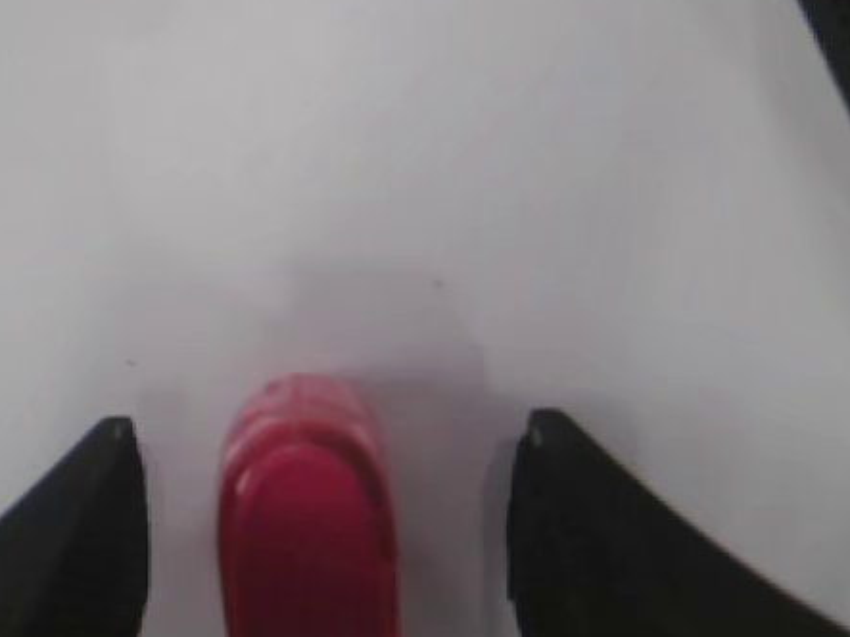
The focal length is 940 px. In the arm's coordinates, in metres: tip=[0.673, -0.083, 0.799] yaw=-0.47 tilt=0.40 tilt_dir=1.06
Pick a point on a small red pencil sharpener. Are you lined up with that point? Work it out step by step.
Small red pencil sharpener: pixel (306, 511)
Where the gripper would land: (325, 441)
Offset right in the image ≈ -0.003 m
Offset up in the image ≈ -0.003 m
Image right, in the arm's axes = (cos(yaw), sin(yaw)) = (cos(-0.47), sin(-0.47)) = (0.892, -0.453)
Image up, in the arm's axes = (-sin(yaw), cos(yaw)) = (0.453, 0.892)
Move = offset right · image right + offset up · image up = -0.003 · (0.892, -0.453) + (-0.003) · (0.453, 0.892) = (-0.004, -0.001) m
Target = tip + move = (0.673, -0.083) + (-0.004, -0.001) = (0.669, -0.084) m
Distance to move = √((-0.004)² + (-0.001)²) = 0.004 m
Lined up (within 0.02 m)? 0.004 < 0.02, so yes
